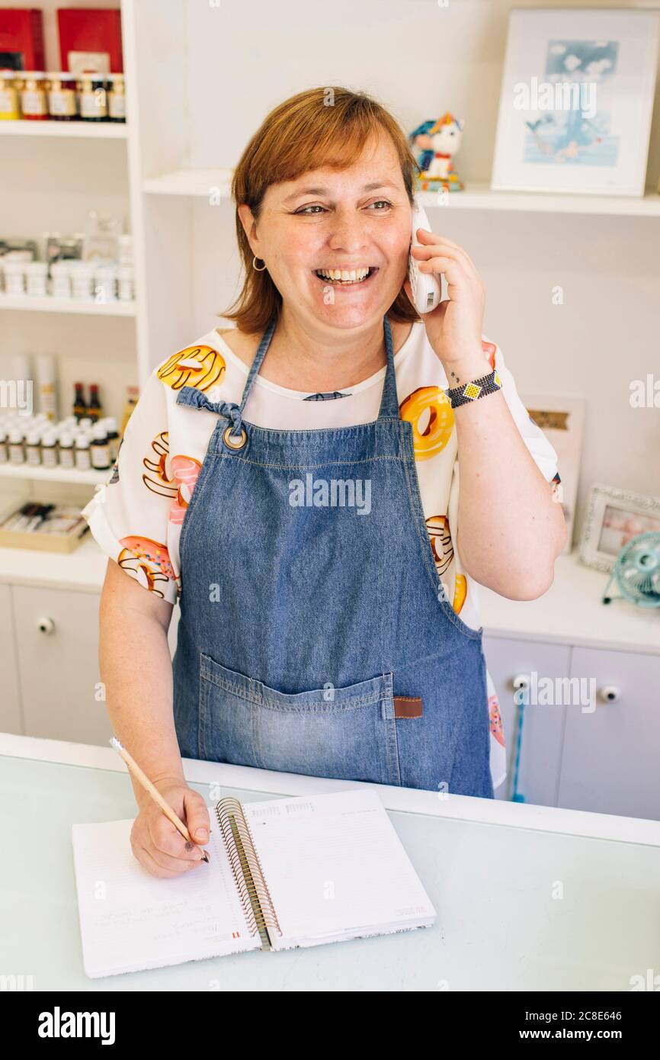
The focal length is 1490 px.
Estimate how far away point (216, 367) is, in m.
1.66
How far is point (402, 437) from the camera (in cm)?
158.3
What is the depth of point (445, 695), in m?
1.64
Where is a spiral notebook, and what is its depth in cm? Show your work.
Pixel: (250, 883)
Opposite edges: (78, 908), (409, 861)
Span in pixels = √((409 − 78)² + (908 − 861)²) = 334 px
Physical span ≈ 31.0 cm
Depth = focal length × physical span / span in pixels = 1490 × 31.0 / 334 = 138.3 cm
